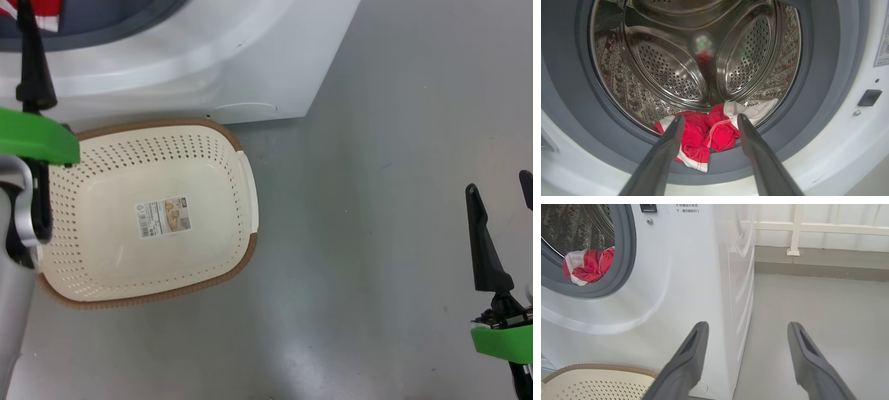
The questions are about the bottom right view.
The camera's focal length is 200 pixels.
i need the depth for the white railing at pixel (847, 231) 98.9 cm.
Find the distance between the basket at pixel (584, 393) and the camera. 51.9 cm.
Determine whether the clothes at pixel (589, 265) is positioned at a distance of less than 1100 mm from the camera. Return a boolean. True
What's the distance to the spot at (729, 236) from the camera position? 32.1 cm.
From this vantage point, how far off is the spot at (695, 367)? 8.6 cm.
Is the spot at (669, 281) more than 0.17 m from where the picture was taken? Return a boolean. True
